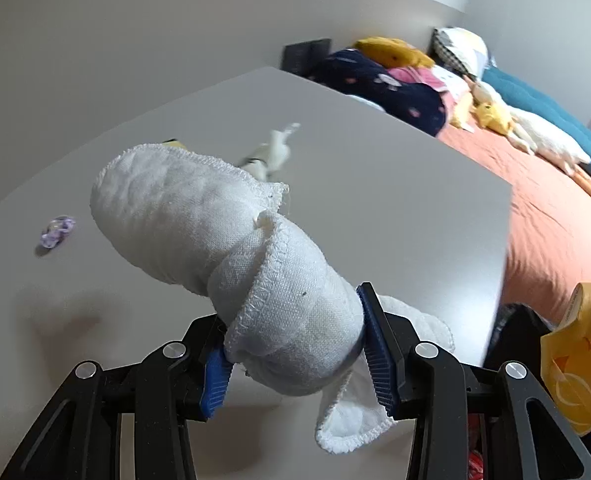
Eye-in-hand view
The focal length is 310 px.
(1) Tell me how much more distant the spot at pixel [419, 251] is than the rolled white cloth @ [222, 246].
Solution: My estimate is 19.4 centimetres.
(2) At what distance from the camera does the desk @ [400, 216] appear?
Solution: About 30.7 centimetres.
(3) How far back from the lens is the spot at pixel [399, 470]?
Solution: The depth is 15.5 centimetres.
